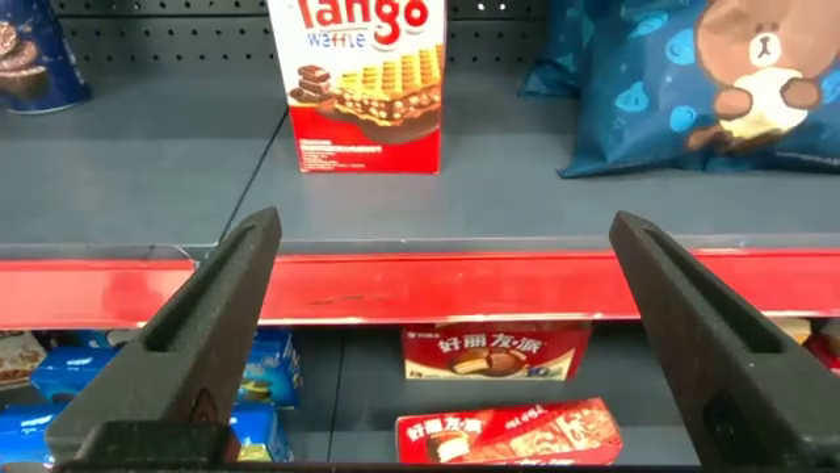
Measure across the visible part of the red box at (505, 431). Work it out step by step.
Actual size ≈ 25.2 cm
Edge pixels: (397, 431), (618, 431)
Size in the image = 618 - 397 = 221 px
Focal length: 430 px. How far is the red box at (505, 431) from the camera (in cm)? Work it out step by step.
Distance from the camera = focal length * actual size / size in the image = 430 * 25.2 / 221 = 49.0 cm
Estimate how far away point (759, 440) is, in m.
0.069
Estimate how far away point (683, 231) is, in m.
0.258
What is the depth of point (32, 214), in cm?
27.0
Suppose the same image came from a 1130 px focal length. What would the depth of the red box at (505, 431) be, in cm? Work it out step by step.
Distance from the camera = focal length * actual size / size in the image = 1130 * 25.2 / 221 = 128.9 cm
